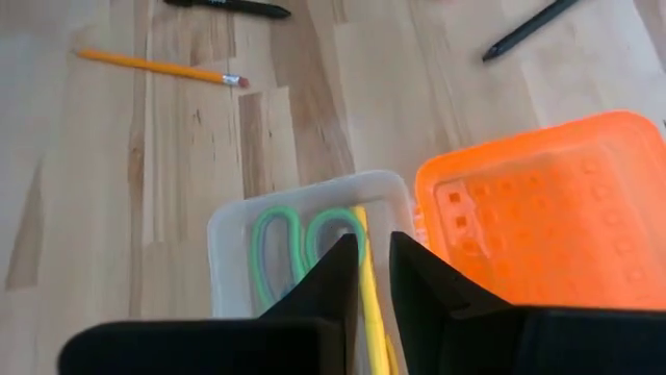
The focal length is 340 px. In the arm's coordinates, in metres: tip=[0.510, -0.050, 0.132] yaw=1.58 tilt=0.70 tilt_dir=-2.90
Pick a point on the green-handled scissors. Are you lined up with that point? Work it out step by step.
Green-handled scissors: at (304, 255)
Going straight down, the gripper lands at: (390, 273)
Offset right in the image ≈ -0.054 m
Offset up in the image ≈ 0.010 m
Image right, in the arm's axes = (cos(yaw), sin(yaw)) = (cos(1.58), sin(1.58)) = (-0.009, 1.000)
Image up, in the arm's axes = (-sin(yaw), cos(yaw)) = (-1.000, -0.009)
Move = offset right × image right + offset up × image up = -0.054 × (-0.009, 1.000) + 0.010 × (-1.000, -0.009) = (-0.010, -0.054) m
New position = tip + move = (0.510, -0.050) + (-0.010, -0.054) = (0.500, -0.104) m
Length of the move = √((-0.010)² + (-0.054)²) = 0.055 m
Lined up (within 0.02 m)? 0.055 ≥ 0.02, so no
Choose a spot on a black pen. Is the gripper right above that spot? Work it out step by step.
Black pen: at (542, 20)
Going straight down, the gripper lands at: (390, 273)
Offset right in the image ≈ 0.122 m
Offset up in the image ≈ 0.180 m
Image right, in the arm's axes = (cos(yaw), sin(yaw)) = (cos(1.58), sin(1.58)) = (-0.009, 1.000)
Image up, in the arm's axes = (-sin(yaw), cos(yaw)) = (-1.000, -0.009)
Move = offset right × image right + offset up × image up = 0.122 × (-0.009, 1.000) + 0.180 × (-1.000, -0.009) = (-0.181, 0.120) m
New position = tip + move = (0.510, -0.050) + (-0.181, 0.120) = (0.329, 0.070) m
Length of the move = √((-0.181)² + 0.120²) = 0.217 m
Lined up (within 0.02 m)? 0.217 ≥ 0.02, so no
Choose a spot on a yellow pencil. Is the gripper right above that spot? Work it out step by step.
Yellow pencil: at (164, 68)
Going straight down, the gripper lands at: (390, 273)
Offset right in the image ≈ -0.191 m
Offset up in the image ≈ 0.181 m
Image right, in the arm's axes = (cos(yaw), sin(yaw)) = (cos(1.58), sin(1.58)) = (-0.009, 1.000)
Image up, in the arm's axes = (-sin(yaw), cos(yaw)) = (-1.000, -0.009)
Move = offset right × image right + offset up × image up = -0.191 × (-0.009, 1.000) + 0.181 × (-1.000, -0.009) = (-0.179, -0.193) m
New position = tip + move = (0.510, -0.050) + (-0.179, -0.193) = (0.331, -0.243) m
Length of the move = √((-0.179)² + (-0.193)²) = 0.263 m
Lined up (within 0.02 m)? 0.263 ≥ 0.02, so no
